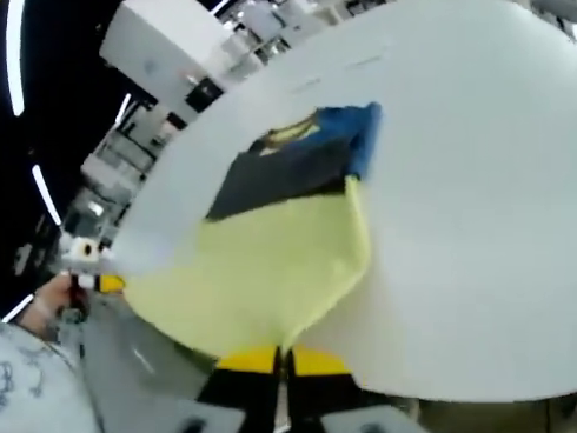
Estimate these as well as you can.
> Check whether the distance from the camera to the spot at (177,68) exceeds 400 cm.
No.
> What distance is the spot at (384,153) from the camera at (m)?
0.275 m.
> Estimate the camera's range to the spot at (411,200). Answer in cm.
22.4 cm.
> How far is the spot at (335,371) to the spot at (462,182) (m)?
0.209 m.
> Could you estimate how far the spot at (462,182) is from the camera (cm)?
19.4 cm.
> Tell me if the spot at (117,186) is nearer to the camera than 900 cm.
Yes.
